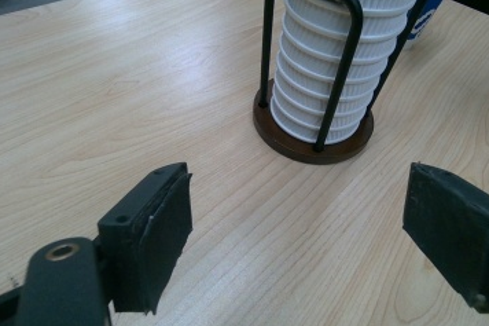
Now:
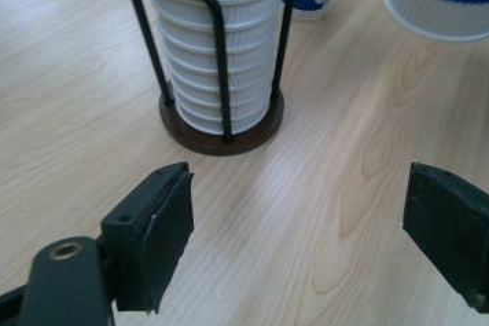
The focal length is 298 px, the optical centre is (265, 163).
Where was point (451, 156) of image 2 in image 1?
out of view
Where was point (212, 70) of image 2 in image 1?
[327, 77]
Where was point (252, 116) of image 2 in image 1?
[345, 129]
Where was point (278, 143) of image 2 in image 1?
[363, 161]
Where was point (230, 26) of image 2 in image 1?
[361, 37]
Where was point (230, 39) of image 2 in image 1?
[357, 49]
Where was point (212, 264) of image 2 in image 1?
[293, 267]
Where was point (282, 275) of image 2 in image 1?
[363, 294]
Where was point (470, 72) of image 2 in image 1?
out of view
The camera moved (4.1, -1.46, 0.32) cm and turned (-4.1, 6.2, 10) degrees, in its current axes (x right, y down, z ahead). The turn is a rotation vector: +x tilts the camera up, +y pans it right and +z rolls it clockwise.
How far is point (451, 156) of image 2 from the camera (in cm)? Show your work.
In image 1: out of view, so can't triangulate
Estimated depth: about 25.7 cm
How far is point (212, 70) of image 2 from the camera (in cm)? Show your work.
In image 1: (327, 77)
Lens distortion: small
Corrected for the turn = (327, 77) rotated by (4.1, -6.2, -10) degrees = (277, 48)
Parallax in x = 277 - 212 = 65 px
Pixels from centre = 277 - 265 = 12 px
Depth = (focal length * move right - pixels from centre * move ahead) / parallax = (298 * 4.1 - 12 * 0.32) / 65 = (1221.8 - 3.84) / 65 = 1217.96 / 65 = 18.7 cm
